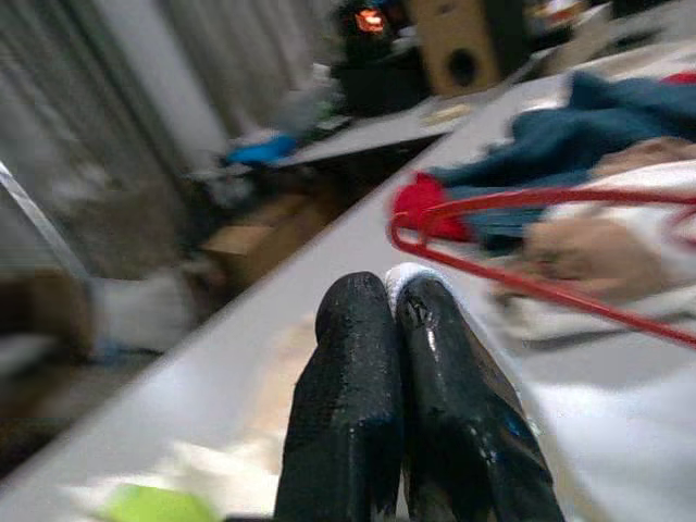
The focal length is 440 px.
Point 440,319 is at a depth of 7.2 centimeters.
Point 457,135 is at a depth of 90.0 centimeters.
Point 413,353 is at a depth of 6.9 centimeters.
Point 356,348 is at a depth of 6.6 centimeters.
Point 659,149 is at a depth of 43.3 centimeters.
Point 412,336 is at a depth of 7.2 centimeters.
